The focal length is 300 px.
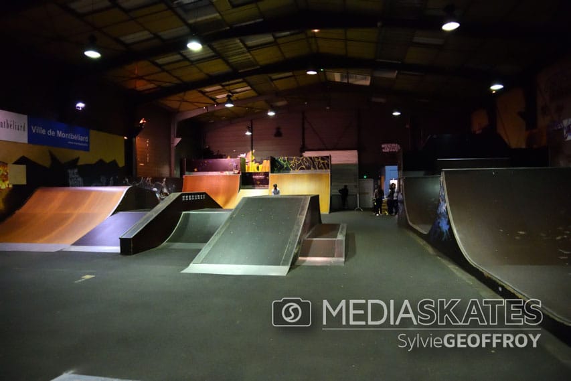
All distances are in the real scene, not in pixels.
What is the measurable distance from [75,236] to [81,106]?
276 inches

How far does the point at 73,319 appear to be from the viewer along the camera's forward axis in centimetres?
306

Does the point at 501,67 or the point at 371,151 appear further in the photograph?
the point at 371,151

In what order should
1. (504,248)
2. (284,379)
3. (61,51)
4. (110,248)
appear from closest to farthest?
(284,379) < (504,248) < (110,248) < (61,51)

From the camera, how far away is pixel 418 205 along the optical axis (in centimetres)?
945

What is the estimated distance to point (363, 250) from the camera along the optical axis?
6340 millimetres

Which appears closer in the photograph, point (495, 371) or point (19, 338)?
point (495, 371)

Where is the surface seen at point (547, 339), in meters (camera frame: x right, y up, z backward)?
(2.22, -1.27, -2.52)

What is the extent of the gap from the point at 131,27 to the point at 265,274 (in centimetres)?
905

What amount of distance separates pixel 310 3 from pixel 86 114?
32.0 feet

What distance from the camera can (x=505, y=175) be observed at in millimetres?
5461

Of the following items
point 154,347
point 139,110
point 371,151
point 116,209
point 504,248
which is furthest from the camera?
point 371,151

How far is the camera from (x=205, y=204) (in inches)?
375

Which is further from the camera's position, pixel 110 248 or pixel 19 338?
pixel 110 248

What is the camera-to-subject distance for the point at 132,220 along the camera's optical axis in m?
7.76

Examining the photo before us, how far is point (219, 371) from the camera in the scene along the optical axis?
213 centimetres

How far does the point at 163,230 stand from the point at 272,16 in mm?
8090

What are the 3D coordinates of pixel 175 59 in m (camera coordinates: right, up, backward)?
(-4.43, 5.26, -11.91)

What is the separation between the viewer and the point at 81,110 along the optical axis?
11914 mm

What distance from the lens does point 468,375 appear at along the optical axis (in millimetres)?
2059

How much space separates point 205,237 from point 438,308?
547cm

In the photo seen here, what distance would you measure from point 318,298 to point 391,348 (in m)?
1.23

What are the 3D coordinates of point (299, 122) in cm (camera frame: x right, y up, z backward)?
(96, 467, -2031)
